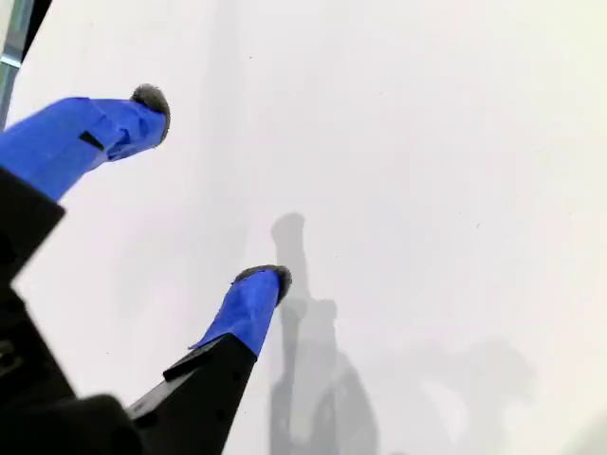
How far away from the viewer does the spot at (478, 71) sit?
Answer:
Looks like 12.7 cm.
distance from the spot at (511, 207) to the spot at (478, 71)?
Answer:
About 4.2 cm.
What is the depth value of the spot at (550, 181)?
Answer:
Around 11.2 cm.
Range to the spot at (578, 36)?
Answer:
Somewhere near 11.0 cm.
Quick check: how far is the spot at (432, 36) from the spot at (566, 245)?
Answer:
It comes to 7.7 cm.
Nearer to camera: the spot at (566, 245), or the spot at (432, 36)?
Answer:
The spot at (566, 245) sits closer.
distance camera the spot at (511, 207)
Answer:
Somewhere near 11.7 cm.
